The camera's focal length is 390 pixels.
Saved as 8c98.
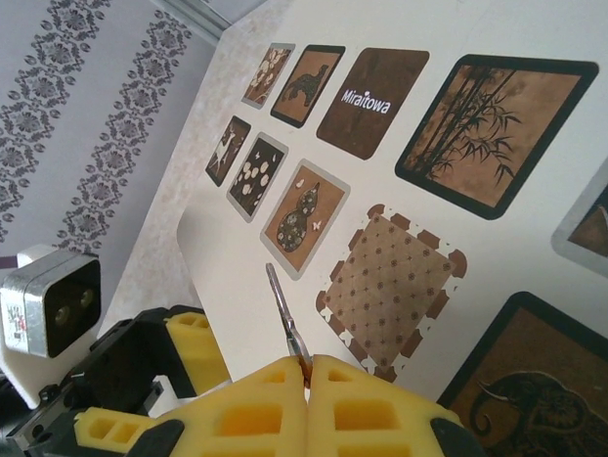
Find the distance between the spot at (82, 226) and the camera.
0.652m
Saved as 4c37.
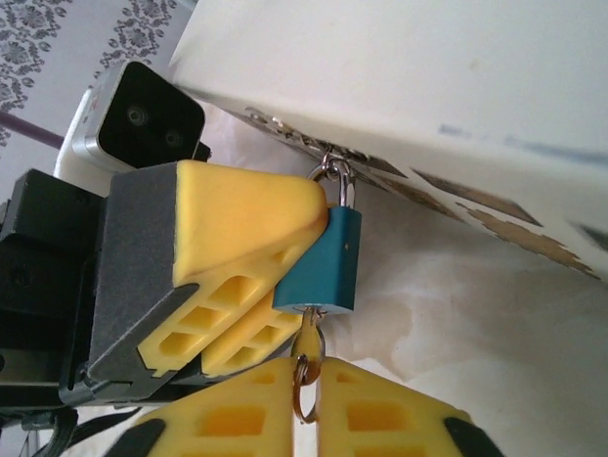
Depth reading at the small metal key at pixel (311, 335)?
0.098m
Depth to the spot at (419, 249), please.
0.142m
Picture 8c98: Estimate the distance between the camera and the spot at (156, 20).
0.677m
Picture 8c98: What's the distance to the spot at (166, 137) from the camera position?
0.711m
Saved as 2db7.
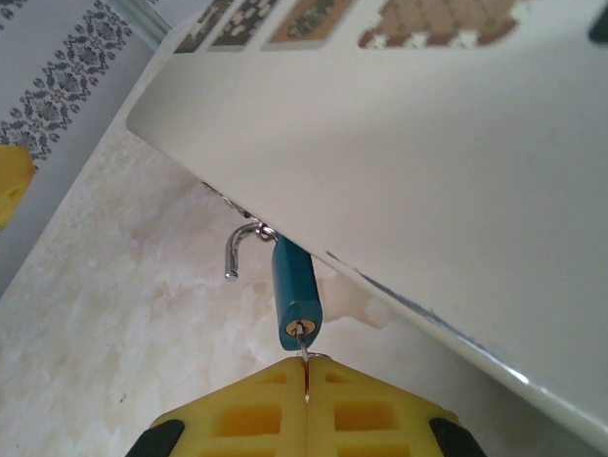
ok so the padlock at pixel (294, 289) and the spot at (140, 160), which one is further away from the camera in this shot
The spot at (140, 160)
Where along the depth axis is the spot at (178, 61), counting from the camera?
0.191m
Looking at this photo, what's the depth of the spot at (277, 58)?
0.121m
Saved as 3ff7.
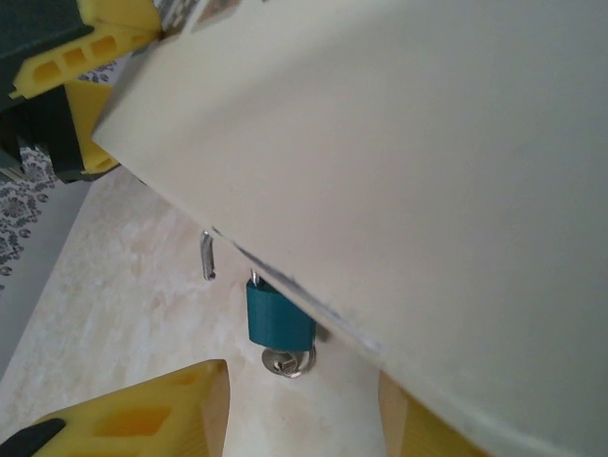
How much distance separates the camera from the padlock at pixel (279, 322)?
0.128m
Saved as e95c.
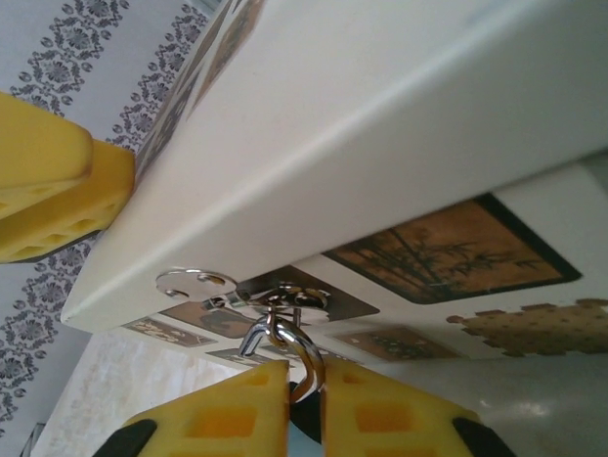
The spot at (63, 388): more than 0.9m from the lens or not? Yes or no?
No
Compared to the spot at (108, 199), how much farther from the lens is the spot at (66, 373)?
0.455m
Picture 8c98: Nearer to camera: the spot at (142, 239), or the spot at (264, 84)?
The spot at (264, 84)
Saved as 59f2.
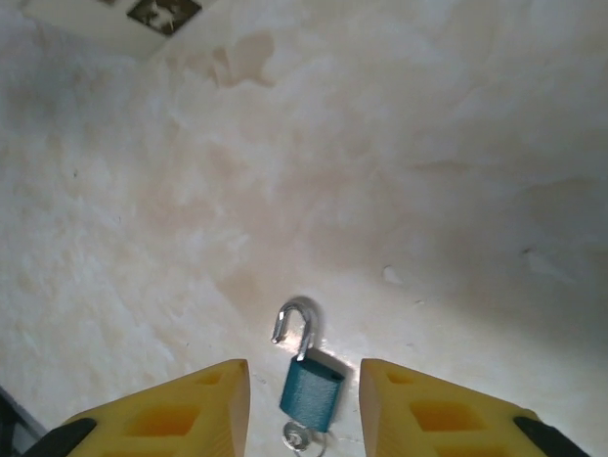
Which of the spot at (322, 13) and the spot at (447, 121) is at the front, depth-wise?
The spot at (447, 121)
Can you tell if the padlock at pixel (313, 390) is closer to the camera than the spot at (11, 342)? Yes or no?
Yes
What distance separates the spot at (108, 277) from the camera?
0.248m
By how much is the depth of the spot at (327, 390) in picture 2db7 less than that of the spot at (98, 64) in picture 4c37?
0.534m
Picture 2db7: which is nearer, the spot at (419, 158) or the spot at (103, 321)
The spot at (419, 158)
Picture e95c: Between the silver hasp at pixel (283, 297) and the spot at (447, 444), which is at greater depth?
The silver hasp at pixel (283, 297)
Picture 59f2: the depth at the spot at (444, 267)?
0.146m
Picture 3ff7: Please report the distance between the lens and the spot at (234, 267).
0.206m
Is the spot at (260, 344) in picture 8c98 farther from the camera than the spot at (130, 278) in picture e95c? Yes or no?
Yes
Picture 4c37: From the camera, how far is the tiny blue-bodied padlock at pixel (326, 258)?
0.092m
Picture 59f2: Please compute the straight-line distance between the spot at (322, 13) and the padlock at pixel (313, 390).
0.166m
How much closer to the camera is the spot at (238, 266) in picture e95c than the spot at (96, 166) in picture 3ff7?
0.157m
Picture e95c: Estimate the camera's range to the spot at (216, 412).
0.070m
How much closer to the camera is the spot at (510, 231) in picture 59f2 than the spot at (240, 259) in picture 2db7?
0.088m
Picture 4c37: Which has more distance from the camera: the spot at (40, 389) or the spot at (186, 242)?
The spot at (40, 389)
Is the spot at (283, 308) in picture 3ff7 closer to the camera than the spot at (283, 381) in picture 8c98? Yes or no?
No
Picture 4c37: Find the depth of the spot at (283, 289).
0.099m
